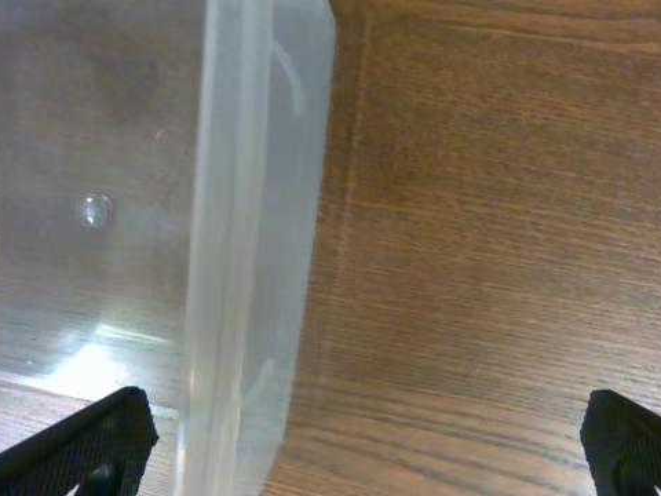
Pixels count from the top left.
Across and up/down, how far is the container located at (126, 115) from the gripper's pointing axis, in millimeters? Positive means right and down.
(-90, -47)
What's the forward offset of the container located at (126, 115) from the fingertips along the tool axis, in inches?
4.0
